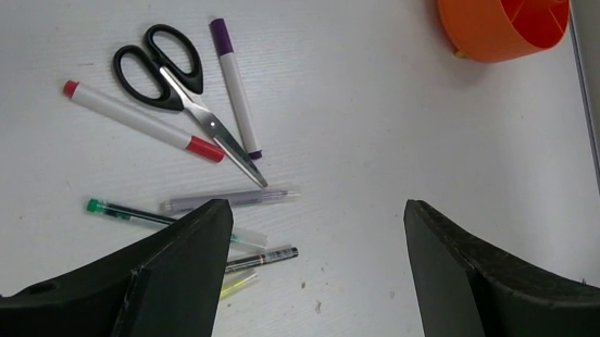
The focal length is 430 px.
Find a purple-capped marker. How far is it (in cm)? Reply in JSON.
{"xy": [235, 94], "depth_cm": 36.1}
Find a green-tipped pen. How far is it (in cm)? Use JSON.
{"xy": [134, 213], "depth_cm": 31.1}
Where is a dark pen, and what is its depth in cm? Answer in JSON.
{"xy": [261, 259], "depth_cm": 36.4}
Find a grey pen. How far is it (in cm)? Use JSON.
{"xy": [249, 198], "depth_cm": 36.1}
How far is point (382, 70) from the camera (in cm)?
46.0
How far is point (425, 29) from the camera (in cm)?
50.1
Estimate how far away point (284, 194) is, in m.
0.383
